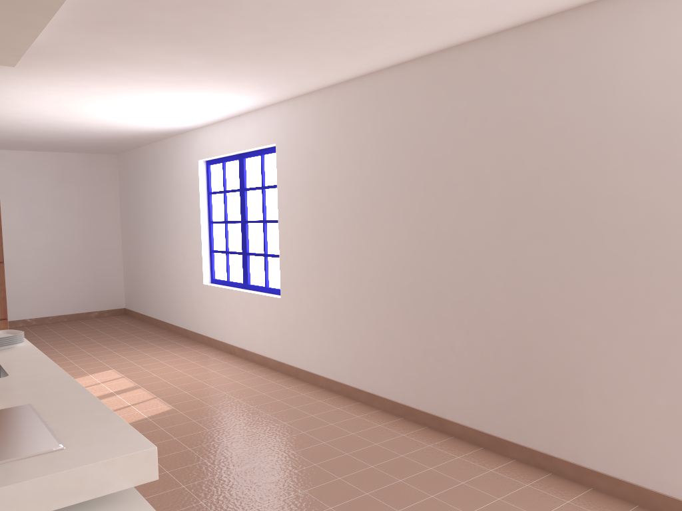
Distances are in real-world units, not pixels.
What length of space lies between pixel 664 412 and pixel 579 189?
1157mm

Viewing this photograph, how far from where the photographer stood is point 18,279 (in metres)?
8.39

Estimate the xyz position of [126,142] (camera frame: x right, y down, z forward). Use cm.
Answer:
(-280, -148, 772)

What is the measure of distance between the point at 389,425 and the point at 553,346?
54.0 inches

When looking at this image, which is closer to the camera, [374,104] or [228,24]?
[228,24]

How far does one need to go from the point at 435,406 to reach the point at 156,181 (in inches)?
211

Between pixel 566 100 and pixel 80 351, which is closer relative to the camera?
pixel 566 100

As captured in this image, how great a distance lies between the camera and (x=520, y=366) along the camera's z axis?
3433 mm

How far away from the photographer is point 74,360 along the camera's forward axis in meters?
6.26

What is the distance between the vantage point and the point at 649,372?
2842 millimetres

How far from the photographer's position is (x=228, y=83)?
4518 mm

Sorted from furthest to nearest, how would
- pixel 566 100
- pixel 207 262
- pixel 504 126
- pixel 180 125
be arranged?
pixel 207 262
pixel 180 125
pixel 504 126
pixel 566 100

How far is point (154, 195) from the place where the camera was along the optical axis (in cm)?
799

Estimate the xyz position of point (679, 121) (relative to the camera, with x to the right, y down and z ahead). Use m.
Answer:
(1.53, -0.61, 2.67)

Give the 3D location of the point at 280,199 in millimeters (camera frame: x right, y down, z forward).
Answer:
(-560, -517, 5427)

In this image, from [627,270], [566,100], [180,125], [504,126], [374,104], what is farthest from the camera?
[180,125]

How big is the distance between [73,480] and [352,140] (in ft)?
11.1

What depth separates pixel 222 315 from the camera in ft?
21.5

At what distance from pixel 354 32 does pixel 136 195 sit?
608 cm

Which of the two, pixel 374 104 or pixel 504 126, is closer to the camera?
pixel 504 126

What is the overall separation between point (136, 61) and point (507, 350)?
297 cm

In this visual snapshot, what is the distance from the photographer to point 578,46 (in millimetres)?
3030

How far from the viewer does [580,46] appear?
3.02 meters
